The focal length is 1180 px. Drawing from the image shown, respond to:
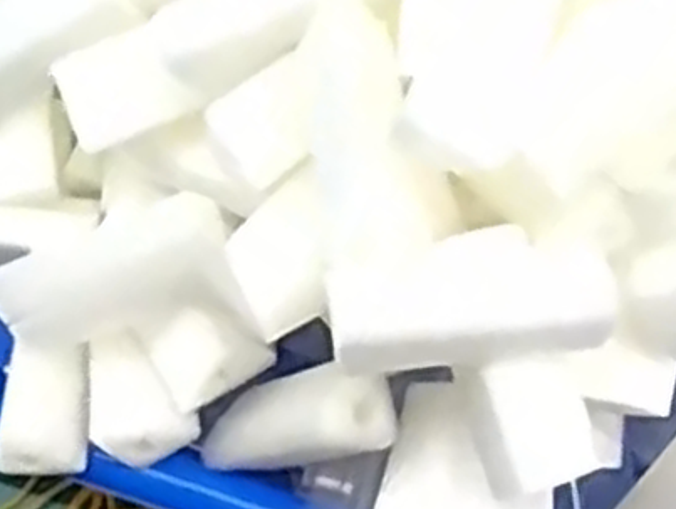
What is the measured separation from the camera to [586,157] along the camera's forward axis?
7.63 inches

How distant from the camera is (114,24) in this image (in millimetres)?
227

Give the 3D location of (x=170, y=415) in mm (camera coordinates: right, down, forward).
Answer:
(-33, 32, 234)

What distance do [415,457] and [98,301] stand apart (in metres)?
0.068

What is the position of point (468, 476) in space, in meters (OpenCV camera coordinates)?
(0.024, 0.040, 0.216)

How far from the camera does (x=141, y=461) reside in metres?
0.240

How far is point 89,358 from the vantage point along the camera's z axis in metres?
0.241

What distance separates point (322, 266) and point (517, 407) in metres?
0.041

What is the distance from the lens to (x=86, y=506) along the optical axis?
0.898 feet

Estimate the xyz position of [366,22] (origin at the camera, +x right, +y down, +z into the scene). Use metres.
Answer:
(0.005, -0.041, 0.205)

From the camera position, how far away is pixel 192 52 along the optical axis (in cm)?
21.4

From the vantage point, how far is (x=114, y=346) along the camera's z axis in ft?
0.794

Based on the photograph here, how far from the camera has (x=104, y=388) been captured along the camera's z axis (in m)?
0.237

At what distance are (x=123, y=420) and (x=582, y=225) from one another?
9.7 centimetres

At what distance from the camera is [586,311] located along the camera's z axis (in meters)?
0.185

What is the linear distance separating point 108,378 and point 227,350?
27 mm

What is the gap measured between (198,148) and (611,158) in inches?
3.30

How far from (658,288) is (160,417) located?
0.100 meters
